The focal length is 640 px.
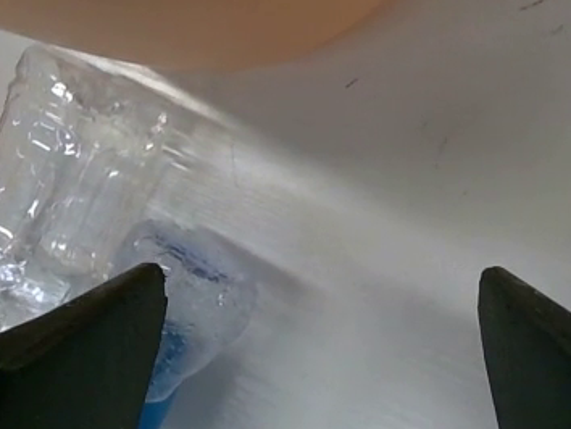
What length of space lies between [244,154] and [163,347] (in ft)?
0.307

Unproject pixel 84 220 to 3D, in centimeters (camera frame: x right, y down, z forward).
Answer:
(-9.0, 0.2, 29.6)

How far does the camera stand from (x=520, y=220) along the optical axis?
0.253 metres

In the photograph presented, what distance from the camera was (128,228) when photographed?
292 millimetres

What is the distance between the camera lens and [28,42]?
0.979 feet

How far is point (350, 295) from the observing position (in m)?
0.271

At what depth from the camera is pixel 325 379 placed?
0.905ft

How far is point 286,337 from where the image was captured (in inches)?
10.97

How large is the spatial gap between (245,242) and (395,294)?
0.225 ft

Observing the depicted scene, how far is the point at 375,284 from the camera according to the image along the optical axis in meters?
0.268

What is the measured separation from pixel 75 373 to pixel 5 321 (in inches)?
8.78

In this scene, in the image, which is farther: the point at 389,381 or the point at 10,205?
the point at 10,205

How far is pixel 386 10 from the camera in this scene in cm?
26.2

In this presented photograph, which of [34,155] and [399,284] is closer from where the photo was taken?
[399,284]

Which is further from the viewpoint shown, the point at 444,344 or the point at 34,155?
the point at 34,155

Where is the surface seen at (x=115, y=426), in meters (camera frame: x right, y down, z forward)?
(-0.032, 0.040, 0.125)

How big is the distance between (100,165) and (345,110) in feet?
0.372

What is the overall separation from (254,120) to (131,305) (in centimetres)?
15.6

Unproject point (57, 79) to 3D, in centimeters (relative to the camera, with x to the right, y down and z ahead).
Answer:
(-10.3, -6.1, 29.5)

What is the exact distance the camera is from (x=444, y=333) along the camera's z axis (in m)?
0.263
